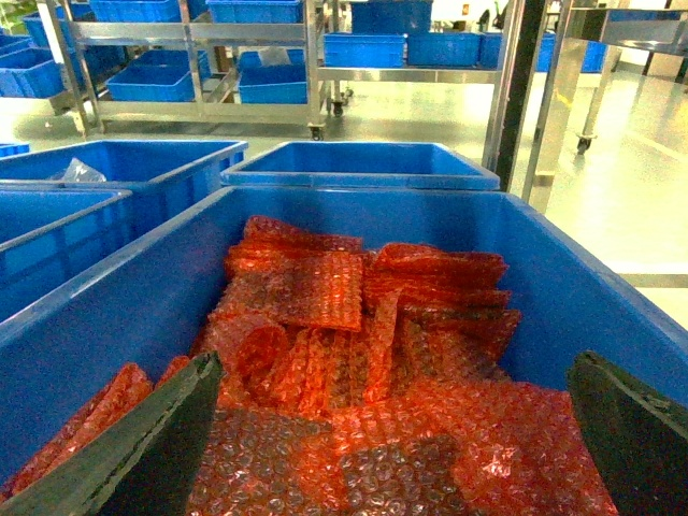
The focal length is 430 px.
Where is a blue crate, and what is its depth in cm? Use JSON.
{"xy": [297, 163], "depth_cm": 93.6}
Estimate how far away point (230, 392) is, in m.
0.274
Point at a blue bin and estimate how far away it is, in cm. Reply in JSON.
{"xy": [170, 174], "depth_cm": 59.5}
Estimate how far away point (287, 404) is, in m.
0.277
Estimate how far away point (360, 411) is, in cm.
27.0
